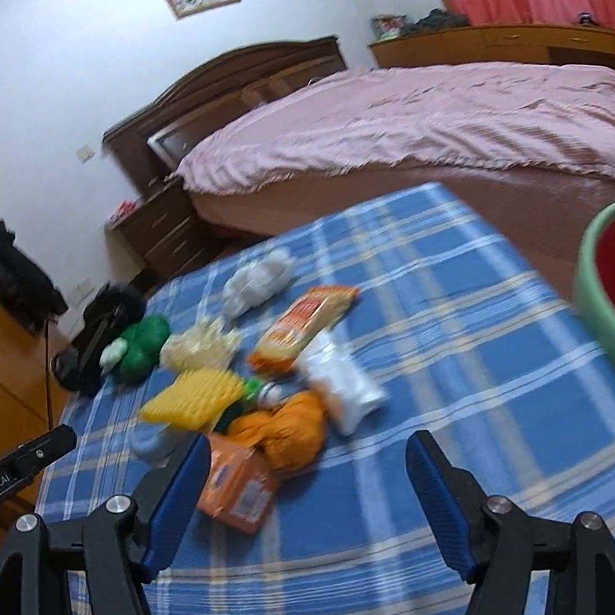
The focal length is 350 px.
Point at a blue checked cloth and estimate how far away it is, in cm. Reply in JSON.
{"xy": [341, 594], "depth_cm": 14.7}
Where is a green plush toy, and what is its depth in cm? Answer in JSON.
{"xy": [131, 358], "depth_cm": 34.3}
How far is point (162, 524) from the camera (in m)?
0.072
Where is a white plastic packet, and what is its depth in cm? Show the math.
Position in the image: (326, 365)
Endpoints: (320, 397), (356, 363)
Apparent span = sqrt((356 - 320)**2 + (397 - 363)**2) = 50 px
Actual span ~ 3.3 cm
Depth = focal length * actual span / apparent span = 350 * 3.3 / 50 = 23.1 cm
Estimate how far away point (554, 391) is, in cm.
16.9
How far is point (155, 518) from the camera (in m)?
0.072
